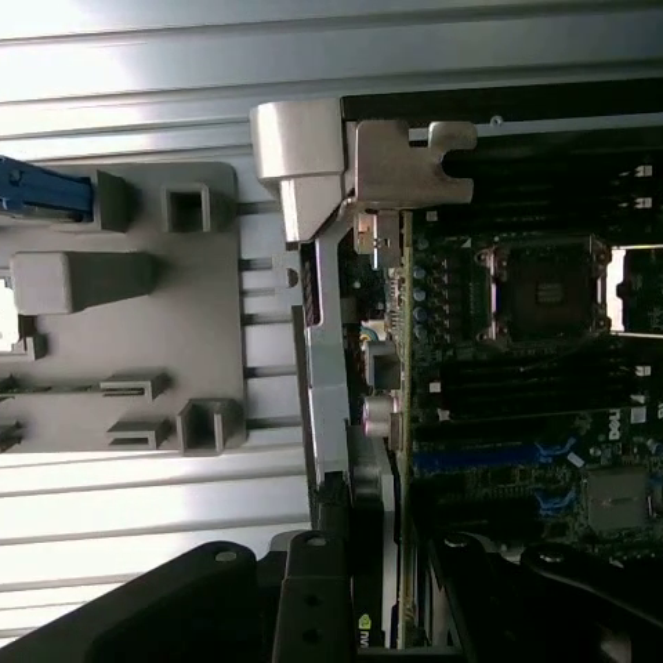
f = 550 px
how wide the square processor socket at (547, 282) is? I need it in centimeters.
7.8

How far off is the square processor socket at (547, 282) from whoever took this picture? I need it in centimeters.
37.9

